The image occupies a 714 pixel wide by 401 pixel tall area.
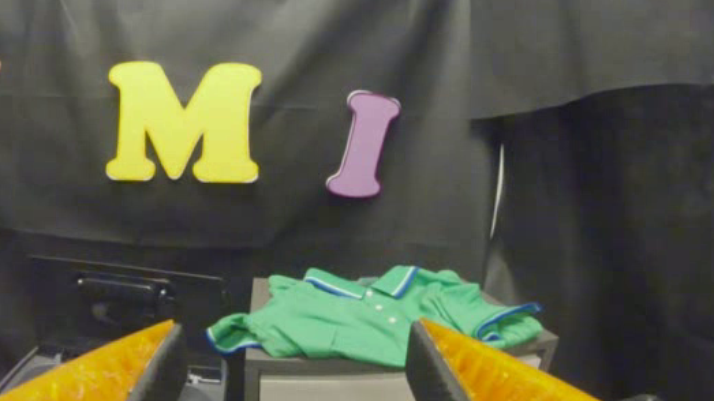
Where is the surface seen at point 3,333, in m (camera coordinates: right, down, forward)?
(-0.965, 0.473, 0.878)

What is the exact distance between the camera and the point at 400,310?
61.6 centimetres

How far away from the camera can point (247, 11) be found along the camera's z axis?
0.967 m

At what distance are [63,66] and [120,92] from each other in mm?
181

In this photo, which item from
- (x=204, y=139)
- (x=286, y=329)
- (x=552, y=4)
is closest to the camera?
(x=286, y=329)

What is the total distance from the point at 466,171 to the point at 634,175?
1.613 ft

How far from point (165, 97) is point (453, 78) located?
0.737 m

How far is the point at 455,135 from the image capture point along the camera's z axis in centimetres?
111.4

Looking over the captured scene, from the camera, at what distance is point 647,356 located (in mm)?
620

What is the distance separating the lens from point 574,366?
795 millimetres

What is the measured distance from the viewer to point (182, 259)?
39.70 inches

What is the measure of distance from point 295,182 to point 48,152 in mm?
630

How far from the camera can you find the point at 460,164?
3.648 ft

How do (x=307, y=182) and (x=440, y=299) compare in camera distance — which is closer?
(x=440, y=299)

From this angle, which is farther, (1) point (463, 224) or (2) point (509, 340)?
(1) point (463, 224)

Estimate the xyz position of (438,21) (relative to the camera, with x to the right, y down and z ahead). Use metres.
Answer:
(0.240, -0.563, 1.114)

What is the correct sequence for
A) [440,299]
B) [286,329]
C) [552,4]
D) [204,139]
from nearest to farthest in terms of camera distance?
[286,329] < [440,299] < [552,4] < [204,139]

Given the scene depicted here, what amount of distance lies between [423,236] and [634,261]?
0.576m

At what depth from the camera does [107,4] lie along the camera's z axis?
84.8 centimetres

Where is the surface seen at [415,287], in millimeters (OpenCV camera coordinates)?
(92, 154, 665)

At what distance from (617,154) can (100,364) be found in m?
0.833

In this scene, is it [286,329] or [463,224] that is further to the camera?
[463,224]

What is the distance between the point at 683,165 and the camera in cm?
55.3
